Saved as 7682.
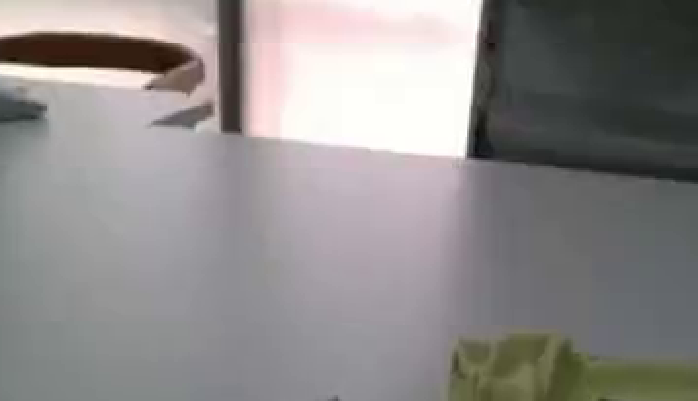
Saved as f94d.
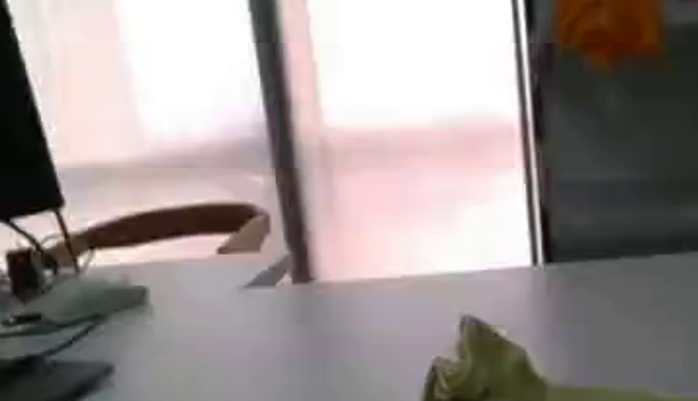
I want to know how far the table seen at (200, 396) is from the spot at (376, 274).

148.5 cm

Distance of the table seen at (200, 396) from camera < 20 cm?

nope

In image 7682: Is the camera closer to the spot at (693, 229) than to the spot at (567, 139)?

yep

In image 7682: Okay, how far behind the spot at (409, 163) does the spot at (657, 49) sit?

80.0 cm

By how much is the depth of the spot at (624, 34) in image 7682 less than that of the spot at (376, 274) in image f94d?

47.2 cm

